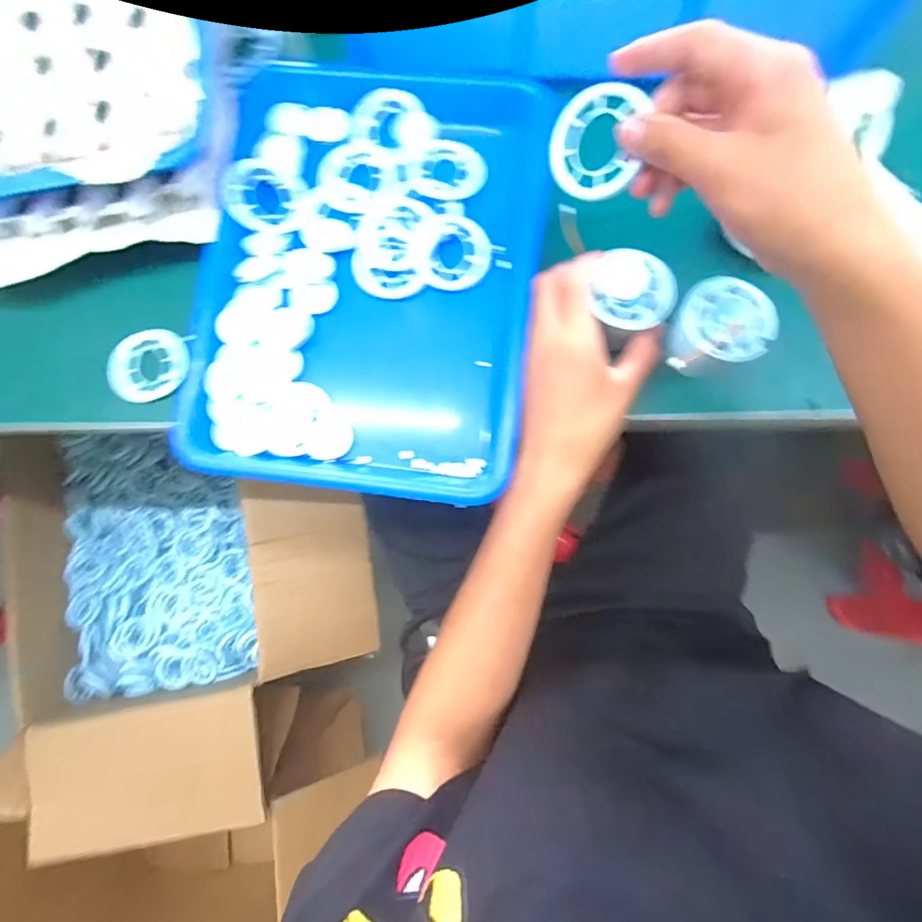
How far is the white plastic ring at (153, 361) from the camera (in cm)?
38.5
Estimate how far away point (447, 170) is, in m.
0.375
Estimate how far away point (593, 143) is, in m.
0.274
